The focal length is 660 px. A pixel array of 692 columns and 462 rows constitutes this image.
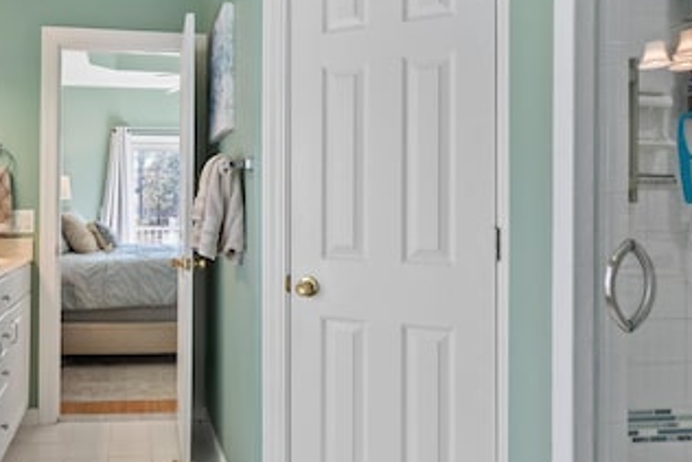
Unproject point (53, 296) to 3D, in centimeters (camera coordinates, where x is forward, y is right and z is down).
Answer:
(347, -164, 37)

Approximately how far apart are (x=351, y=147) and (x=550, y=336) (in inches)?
35.3

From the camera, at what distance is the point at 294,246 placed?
86.2 inches

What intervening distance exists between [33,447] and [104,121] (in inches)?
192

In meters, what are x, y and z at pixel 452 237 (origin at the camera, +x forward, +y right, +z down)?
(2.01, 0.29, 0.02)

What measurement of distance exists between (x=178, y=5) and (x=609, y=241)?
3.05 metres

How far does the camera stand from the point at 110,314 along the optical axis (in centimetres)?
459

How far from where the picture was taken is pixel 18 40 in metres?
3.41

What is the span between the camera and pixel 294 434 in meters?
2.19

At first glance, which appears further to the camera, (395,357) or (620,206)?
(395,357)

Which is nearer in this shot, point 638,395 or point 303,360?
point 638,395

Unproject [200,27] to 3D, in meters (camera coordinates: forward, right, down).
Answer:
(3.76, -0.86, -1.19)

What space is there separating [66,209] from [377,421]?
571cm

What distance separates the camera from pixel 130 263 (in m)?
4.67

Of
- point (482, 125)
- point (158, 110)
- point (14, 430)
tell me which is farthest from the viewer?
point (158, 110)

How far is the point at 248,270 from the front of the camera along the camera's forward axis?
94.7 inches

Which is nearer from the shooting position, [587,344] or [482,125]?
[587,344]

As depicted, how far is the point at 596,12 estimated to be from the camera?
137cm

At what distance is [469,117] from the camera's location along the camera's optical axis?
1984 mm

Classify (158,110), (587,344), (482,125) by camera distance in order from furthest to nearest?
(158,110) > (482,125) > (587,344)

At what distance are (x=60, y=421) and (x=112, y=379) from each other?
2.77ft

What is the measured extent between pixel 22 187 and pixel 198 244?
1475 millimetres

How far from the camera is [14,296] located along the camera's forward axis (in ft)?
9.66
